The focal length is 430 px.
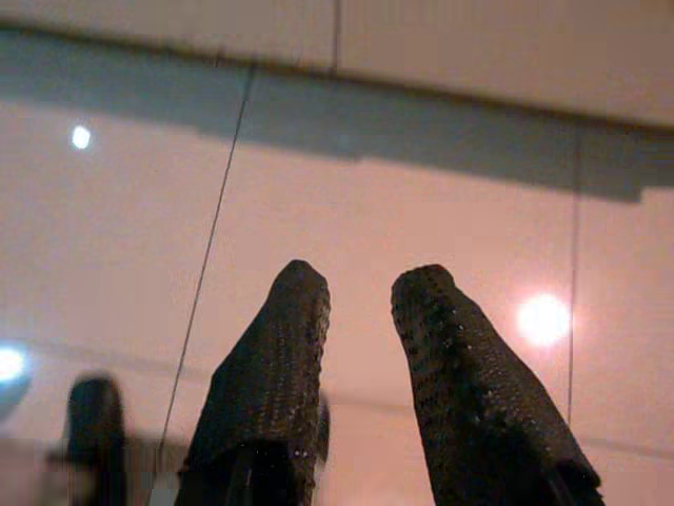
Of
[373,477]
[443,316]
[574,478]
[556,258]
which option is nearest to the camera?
[574,478]

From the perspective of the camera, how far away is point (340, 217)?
696 mm

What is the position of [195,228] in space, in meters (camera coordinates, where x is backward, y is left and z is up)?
(-0.686, 0.230, 0.035)

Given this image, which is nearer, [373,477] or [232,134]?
[373,477]

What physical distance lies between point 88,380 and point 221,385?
2.122 feet

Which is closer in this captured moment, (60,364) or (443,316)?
(443,316)

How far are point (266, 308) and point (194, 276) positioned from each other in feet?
2.041

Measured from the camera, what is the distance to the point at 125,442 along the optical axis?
0.603 meters

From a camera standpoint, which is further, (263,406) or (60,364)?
(60,364)

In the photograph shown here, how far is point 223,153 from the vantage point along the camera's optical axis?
0.724 meters

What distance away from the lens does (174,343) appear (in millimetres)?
635

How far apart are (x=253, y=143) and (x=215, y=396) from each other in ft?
2.319

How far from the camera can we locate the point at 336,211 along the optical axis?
700 millimetres

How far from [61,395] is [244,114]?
0.524 meters

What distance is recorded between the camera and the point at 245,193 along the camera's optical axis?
0.704 m

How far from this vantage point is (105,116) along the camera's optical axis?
78.0 centimetres

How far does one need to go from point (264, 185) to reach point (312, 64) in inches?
8.03

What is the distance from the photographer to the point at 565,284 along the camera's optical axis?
68.4 cm

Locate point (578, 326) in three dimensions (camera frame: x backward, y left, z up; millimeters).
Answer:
(-663, -380, -120)

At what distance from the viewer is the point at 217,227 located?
2.252 feet

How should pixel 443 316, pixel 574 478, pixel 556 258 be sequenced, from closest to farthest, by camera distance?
pixel 574 478, pixel 443 316, pixel 556 258

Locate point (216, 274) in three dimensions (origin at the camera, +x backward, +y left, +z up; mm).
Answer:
(-665, 189, -39)

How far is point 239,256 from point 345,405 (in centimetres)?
27.8
